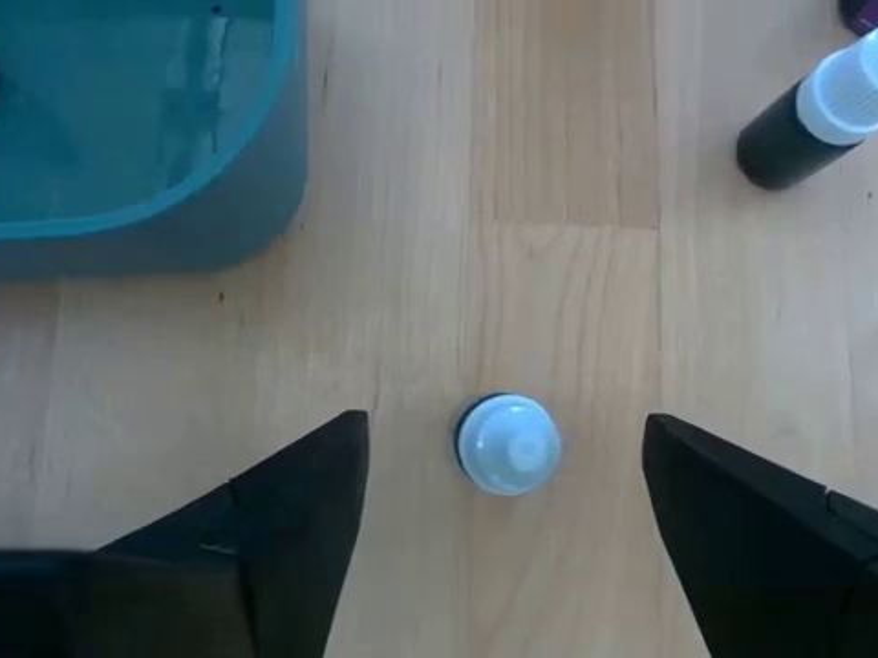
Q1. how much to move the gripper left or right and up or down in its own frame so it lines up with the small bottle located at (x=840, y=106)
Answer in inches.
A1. 2.6 inches to the right, 2.3 inches up.

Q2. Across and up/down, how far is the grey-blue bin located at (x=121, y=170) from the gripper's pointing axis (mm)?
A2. 87 millimeters to the left, 44 millimeters up.

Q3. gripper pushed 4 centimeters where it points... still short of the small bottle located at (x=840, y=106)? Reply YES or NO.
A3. NO.

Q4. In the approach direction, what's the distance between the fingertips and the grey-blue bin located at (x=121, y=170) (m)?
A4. 0.046 meters.

